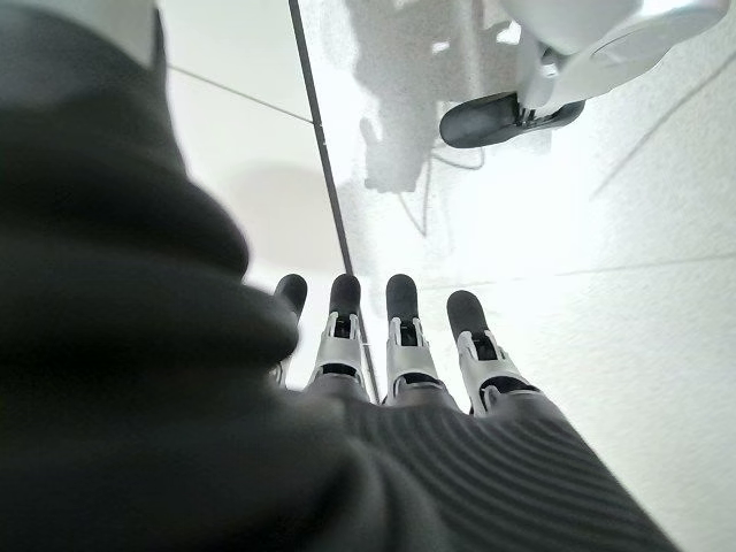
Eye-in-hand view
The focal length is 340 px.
Prompt: does the surface at x=676, y=393 sit further than 10 inches away from the lens
Response: yes

Prompt: What's the depth of the surface at x=534, y=219 in this frame?
Response: About 20.7 inches from the camera.

Prompt: is the surface at x=695, y=416 further away than 50 inches from cam
Response: no

